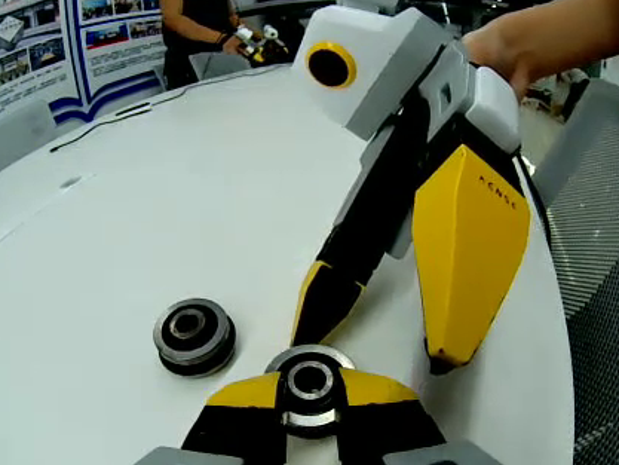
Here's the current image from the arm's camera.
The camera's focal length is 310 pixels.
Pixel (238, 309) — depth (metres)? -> 0.179
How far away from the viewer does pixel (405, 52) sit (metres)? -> 0.119
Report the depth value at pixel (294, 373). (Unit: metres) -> 0.121
